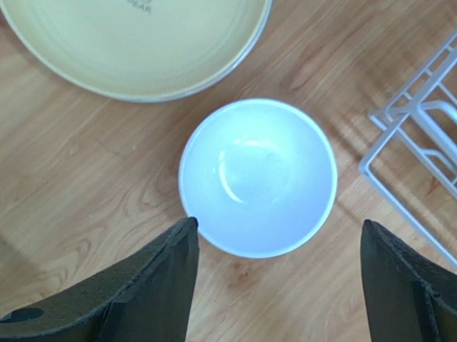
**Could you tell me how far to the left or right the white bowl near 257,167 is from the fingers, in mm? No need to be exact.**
21mm to the left.

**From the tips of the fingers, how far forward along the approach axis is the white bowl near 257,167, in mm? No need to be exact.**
165mm.

